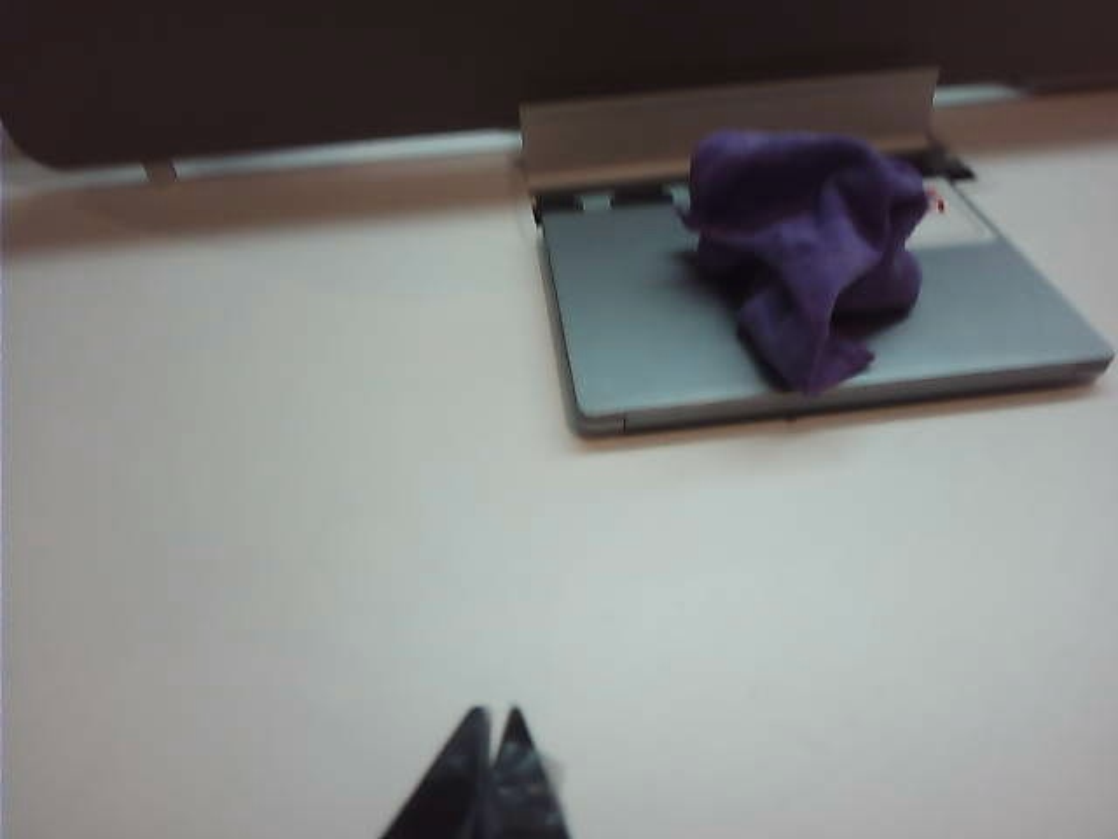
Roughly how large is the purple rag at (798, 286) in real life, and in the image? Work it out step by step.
Physical size ≈ 14.7 cm
Opposite edges: (789, 385), (812, 134)
Size in pixels = √((812 − 789)² + (385 − 134)²) = 252 px
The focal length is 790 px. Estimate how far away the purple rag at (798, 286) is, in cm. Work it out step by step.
Depth = focal length × physical size ÷ size in pixels = 790 × 14.7 ÷ 252 = 46.1 cm
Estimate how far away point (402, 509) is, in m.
0.428
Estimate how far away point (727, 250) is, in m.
0.511
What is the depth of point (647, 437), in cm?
46.2
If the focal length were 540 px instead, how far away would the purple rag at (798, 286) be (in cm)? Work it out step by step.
Depth = focal length × physical size ÷ size in pixels = 540 × 14.7 ÷ 252 = 31.5 cm
